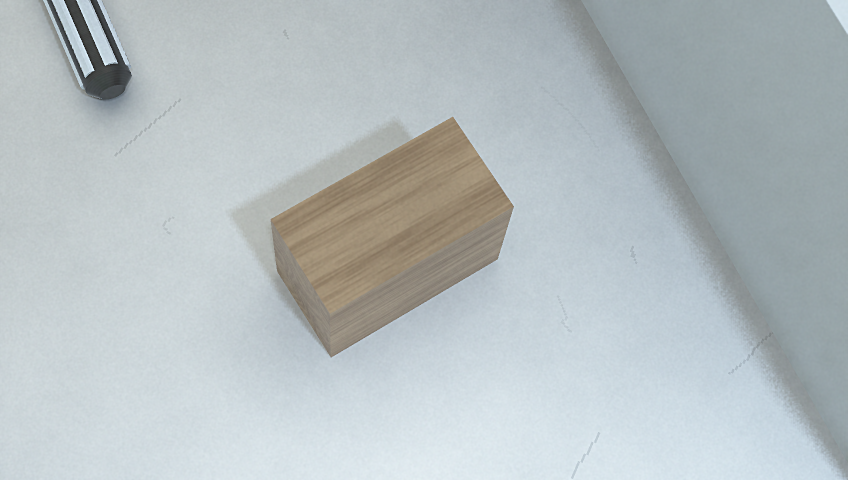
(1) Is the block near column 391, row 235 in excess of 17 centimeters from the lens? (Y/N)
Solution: Y.
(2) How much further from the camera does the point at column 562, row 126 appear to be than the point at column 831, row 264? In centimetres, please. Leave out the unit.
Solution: 6.9
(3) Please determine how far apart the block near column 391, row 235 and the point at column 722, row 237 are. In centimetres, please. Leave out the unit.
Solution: 10.0
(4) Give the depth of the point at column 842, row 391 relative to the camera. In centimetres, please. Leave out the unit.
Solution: 39.3
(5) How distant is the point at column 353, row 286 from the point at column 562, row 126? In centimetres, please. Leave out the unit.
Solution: 9.4
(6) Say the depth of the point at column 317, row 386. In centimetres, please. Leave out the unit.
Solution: 40.8
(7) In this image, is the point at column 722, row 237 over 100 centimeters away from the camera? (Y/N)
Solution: N.
